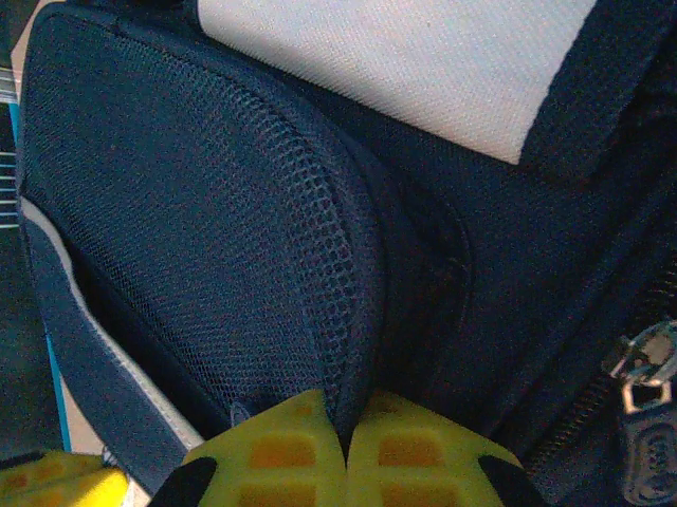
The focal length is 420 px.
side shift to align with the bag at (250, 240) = 2.3 cm left
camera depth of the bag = 9.9 cm
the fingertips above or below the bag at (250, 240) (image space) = below
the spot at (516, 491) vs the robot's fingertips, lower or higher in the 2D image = lower
